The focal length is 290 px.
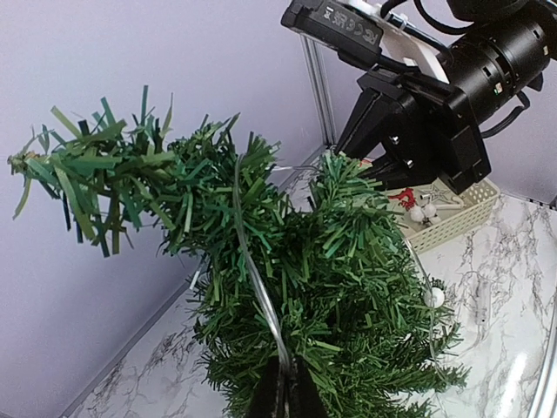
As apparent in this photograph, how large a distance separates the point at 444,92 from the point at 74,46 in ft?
1.68

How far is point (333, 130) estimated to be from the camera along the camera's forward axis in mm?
924

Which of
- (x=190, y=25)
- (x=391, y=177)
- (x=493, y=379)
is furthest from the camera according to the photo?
(x=190, y=25)

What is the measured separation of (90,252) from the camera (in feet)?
1.53

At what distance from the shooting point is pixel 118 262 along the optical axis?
522 mm

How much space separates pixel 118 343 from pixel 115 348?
1.6 cm

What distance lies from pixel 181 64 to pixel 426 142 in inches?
20.04

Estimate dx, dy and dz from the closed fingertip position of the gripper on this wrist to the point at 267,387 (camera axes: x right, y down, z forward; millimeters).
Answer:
(-5, -6, -22)

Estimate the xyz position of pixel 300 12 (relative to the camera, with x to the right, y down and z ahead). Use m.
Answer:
(0.008, -0.100, 0.122)

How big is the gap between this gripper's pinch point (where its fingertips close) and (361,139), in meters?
0.13

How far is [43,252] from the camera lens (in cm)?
39.2

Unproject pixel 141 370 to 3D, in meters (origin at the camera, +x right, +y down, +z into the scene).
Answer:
(-0.294, 0.322, 0.500)

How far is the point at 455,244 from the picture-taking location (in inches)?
20.98

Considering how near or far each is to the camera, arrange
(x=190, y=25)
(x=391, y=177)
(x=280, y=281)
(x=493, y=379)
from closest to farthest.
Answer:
(x=280, y=281) → (x=391, y=177) → (x=493, y=379) → (x=190, y=25)

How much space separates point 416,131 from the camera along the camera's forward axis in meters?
0.16

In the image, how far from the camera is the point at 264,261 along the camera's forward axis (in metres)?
0.12

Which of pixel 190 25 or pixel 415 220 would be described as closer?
pixel 190 25

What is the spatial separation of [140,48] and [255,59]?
11.40 inches

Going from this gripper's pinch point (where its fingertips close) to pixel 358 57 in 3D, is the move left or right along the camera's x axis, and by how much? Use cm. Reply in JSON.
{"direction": "right", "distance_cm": 3.8}

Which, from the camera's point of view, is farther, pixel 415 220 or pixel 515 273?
pixel 415 220

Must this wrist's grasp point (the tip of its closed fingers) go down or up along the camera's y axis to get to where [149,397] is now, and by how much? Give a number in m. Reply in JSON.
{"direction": "down", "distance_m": 0.302}

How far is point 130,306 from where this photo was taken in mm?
567

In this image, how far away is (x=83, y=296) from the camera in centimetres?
47.1

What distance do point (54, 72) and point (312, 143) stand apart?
0.73 metres

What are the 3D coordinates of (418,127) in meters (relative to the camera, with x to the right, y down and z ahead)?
(0.079, -0.051, 0.156)

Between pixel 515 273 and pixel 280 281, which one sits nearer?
pixel 280 281

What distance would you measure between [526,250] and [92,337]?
0.93m
